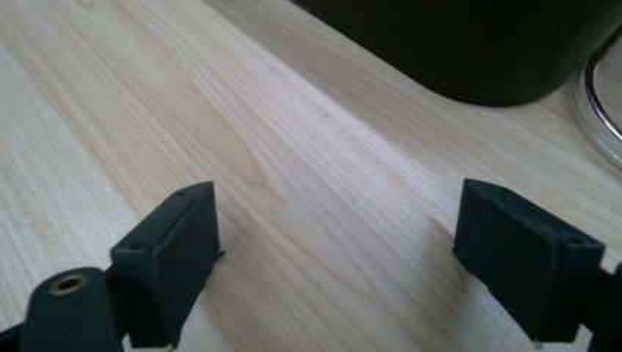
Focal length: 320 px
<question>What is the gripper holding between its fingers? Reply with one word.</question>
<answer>Nothing</answer>
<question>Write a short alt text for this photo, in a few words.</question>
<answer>Open black gripper above a pale wood-grain surface</answer>
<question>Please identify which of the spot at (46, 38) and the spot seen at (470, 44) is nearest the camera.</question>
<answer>spot seen at (470, 44)</answer>
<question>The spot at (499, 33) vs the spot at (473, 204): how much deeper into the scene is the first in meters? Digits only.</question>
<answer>0.022</answer>
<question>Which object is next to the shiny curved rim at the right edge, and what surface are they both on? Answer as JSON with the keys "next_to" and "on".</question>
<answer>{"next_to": "large dark object with a rounded corner", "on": "light wood-grain surface"}</answer>
